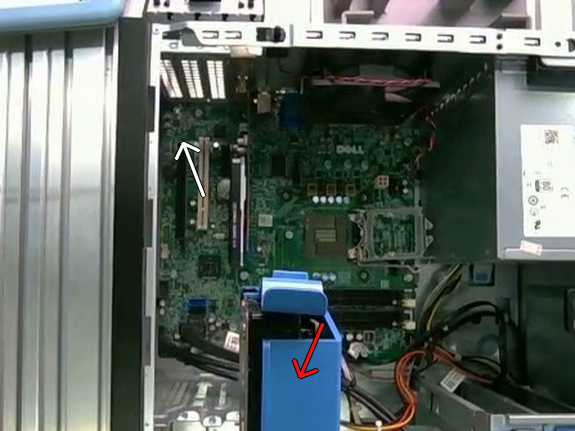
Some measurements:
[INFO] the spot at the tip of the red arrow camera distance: 12.3 cm
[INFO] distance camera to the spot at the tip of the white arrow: 47.9 cm
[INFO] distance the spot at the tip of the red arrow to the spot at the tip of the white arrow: 38.5 cm
